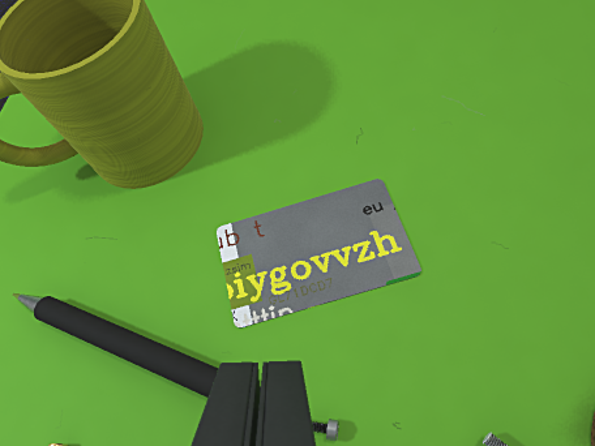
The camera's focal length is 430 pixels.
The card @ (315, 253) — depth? Approximately 202 millimeters.
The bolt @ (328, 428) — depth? Approximately 158 millimeters.
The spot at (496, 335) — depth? Approximately 174 millimeters.
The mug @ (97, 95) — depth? Approximately 182 millimeters.
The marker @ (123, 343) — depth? Approximately 181 millimeters.
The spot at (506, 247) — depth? Approximately 191 millimeters.
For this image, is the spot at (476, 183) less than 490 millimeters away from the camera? Yes.
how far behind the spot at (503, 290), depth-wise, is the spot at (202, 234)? Approximately 35 millimeters.
